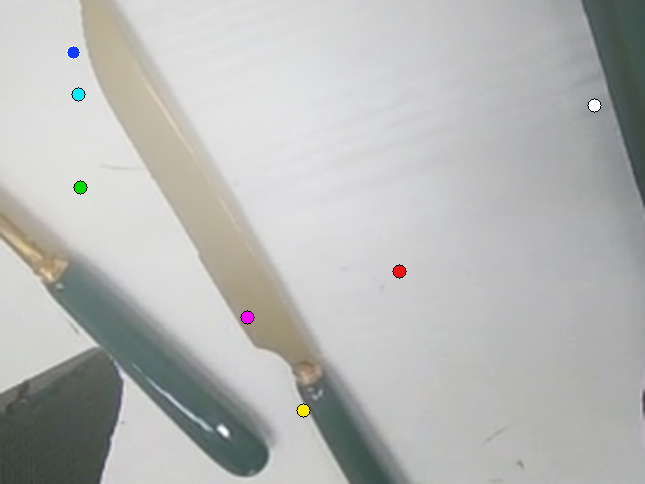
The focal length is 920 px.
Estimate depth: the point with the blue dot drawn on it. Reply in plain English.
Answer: From the viewpoint of this photo, the point with the blue dot drawn on it is 208 mm away.
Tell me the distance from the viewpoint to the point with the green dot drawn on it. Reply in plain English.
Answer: The depth of the point with the green dot drawn on it is 228 mm.
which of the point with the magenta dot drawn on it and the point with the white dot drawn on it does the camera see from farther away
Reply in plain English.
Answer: Of the point with the magenta dot drawn on it and the point with the white dot drawn on it, the more distant from the viewpoint is the point with the magenta dot drawn on it.
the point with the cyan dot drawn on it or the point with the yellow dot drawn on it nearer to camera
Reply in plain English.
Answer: Comparing the point with the cyan dot drawn on it and the point with the yellow dot drawn on it, the smaller distance from the camera belongs to the point with the cyan dot drawn on it.
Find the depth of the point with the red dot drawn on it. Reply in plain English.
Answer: The point with the red dot drawn on it appears at a camera distance of 232 mm.
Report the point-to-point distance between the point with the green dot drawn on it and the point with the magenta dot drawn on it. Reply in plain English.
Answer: As the crow flies, the point with the green dot drawn on it to the point with the magenta dot drawn on it is 54 mm.
